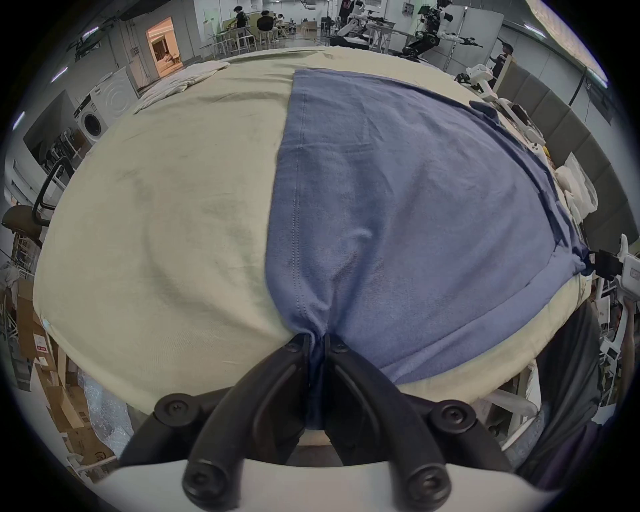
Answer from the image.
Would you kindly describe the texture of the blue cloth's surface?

The blue cloth has soft wrinkles and folds, with a line of stitching near its left edge.

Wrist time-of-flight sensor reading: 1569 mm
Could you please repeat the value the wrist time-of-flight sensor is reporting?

The wrist time-of-flight sensor is reporting 1569 mm.

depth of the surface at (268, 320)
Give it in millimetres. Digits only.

132

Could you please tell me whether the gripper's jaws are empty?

No, they aren't.

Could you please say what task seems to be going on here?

It looks like a piece of fabric is being spread out or folded on a covered surface.

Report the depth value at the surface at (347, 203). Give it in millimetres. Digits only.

166

